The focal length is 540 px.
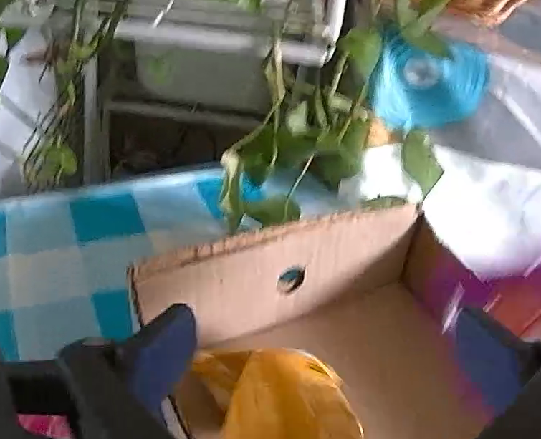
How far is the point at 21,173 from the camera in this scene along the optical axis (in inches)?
21.33

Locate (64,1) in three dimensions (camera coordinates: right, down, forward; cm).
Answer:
(-14.4, -14.5, 32.4)

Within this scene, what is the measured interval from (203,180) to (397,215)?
8.02 inches

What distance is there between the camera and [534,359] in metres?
0.095

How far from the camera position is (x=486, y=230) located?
0.524 metres

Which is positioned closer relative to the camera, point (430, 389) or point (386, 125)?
point (430, 389)

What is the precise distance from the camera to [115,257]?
38.5 cm

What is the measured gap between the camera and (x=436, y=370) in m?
0.317

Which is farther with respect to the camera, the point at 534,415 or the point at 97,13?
the point at 97,13

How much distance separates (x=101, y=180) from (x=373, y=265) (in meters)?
0.457

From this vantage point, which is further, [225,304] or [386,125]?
[386,125]

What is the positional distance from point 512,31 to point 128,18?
37.1 centimetres

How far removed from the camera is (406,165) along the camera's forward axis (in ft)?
1.546

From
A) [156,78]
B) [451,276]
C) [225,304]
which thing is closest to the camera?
[225,304]

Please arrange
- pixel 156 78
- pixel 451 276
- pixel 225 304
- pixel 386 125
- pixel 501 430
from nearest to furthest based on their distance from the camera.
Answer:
pixel 501 430 < pixel 225 304 < pixel 451 276 < pixel 386 125 < pixel 156 78

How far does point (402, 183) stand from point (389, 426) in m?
0.256

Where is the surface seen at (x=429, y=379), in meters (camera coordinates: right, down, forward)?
(0.097, 0.101, 0.312)

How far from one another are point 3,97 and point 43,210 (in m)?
0.148

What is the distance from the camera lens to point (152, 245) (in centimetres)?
40.2

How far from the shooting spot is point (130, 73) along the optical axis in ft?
2.130

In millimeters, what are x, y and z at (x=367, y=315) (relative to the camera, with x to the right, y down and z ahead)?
(63, 64, 345)

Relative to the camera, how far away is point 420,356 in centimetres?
32.5

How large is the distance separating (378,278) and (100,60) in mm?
422
